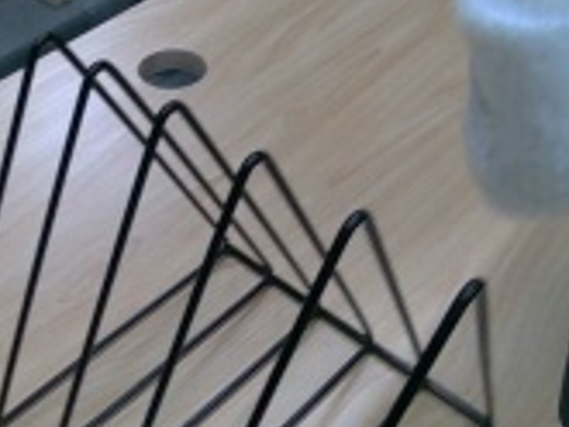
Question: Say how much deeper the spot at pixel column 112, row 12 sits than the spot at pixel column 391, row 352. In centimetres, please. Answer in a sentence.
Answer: The gap is 130.9 cm.

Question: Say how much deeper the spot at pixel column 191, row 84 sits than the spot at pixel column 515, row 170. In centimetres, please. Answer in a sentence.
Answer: The gap is 28.9 cm.

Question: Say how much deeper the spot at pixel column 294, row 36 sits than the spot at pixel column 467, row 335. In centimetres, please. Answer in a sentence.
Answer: The gap is 18.7 cm.

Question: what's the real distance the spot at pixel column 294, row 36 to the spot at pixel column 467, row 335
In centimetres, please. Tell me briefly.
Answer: roughly 28.0 cm

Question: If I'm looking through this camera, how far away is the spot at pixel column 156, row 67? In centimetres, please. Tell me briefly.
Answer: Somewhere near 54.0 cm.

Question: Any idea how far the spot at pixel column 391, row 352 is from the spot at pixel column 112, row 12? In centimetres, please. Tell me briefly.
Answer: approx 147.9 cm

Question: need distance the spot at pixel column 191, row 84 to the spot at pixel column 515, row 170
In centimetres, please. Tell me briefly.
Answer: 32.8 cm

